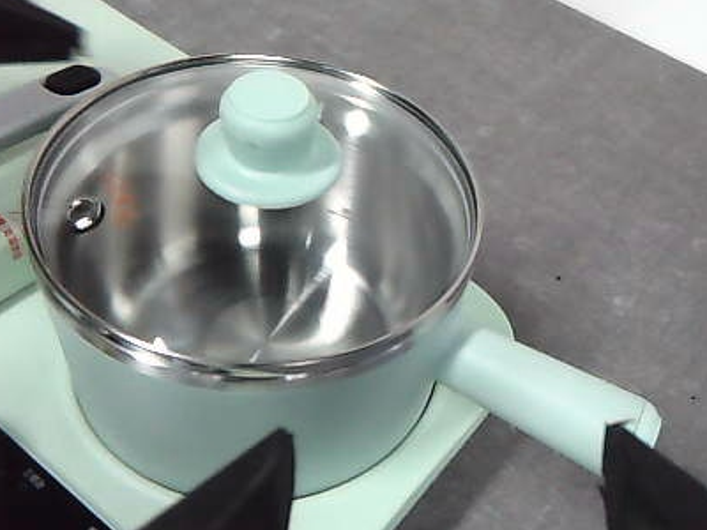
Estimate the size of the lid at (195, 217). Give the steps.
Actual size ~ 15.4 cm
Opposite edges: (25, 222), (477, 211)
Size in the image = sqrt((477 - 25)**2 + (222 - 211)**2) = 452 px
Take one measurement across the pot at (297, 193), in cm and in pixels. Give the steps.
Actual size ~ 16.8 cm
Opposite edges: (321, 63), (353, 474)
Size in the image = sqrt((353 - 321)**2 + (474 - 63)**2) = 412 px
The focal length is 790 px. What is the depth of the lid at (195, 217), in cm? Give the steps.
Distance = focal length * actual size / size in the image = 790 * 15.4 / 452 = 26.9 cm
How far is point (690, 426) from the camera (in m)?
0.430
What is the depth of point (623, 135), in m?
0.599
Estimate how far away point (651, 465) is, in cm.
10.5
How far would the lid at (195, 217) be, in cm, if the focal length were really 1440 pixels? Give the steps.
Distance = focal length * actual size / size in the image = 1440 * 15.4 / 452 = 49.1 cm
